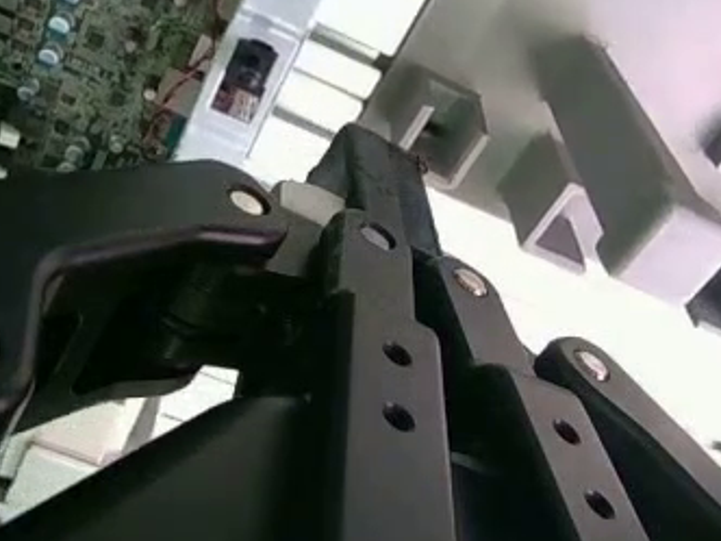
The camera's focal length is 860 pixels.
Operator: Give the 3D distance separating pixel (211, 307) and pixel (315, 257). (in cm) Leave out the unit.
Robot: 1.7
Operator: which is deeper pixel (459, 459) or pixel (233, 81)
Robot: pixel (233, 81)
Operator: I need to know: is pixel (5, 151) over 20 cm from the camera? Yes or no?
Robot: yes
